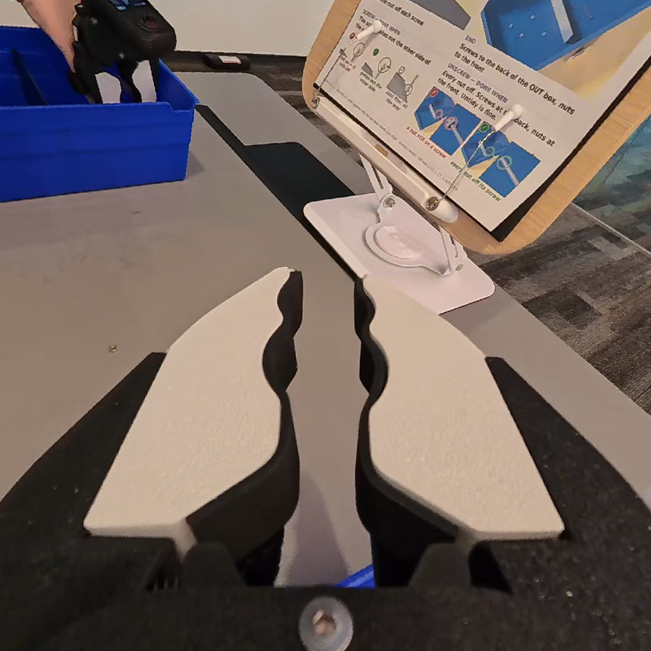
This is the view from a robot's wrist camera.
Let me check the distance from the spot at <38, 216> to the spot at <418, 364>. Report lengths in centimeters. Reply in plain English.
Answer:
A straight line from the spot at <38, 216> to the spot at <418, 364> would be 49.9 centimeters long.
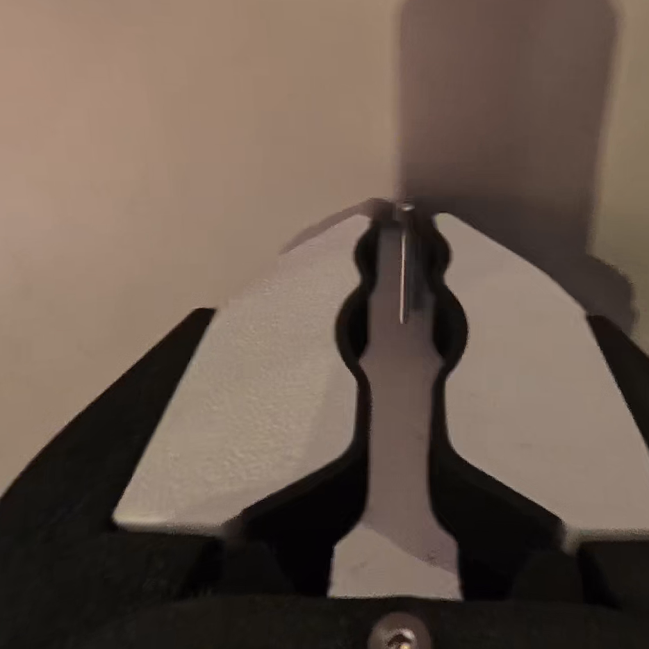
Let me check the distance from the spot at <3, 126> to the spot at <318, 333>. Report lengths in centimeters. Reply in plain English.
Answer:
A straight line from the spot at <3, 126> to the spot at <318, 333> would be 11.5 centimeters long.
